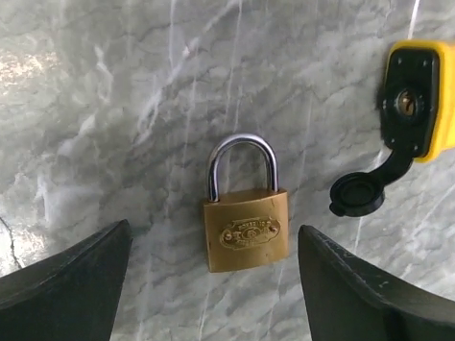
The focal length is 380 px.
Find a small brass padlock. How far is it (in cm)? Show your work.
Position in the image: (245, 222)
Edge pixels: (242, 133), (248, 267)
Apparent span = √((248 - 242)² + (267 - 133)²) = 134 px
Physical span ≈ 5.7 cm
Distance from the camera = focal length × physical span / apparent span = 380 × 5.7 / 134 = 16.2 cm
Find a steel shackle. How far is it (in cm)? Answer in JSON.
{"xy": [250, 138], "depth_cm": 15.6}
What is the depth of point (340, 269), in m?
0.10
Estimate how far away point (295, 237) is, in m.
0.18
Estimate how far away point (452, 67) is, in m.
0.14
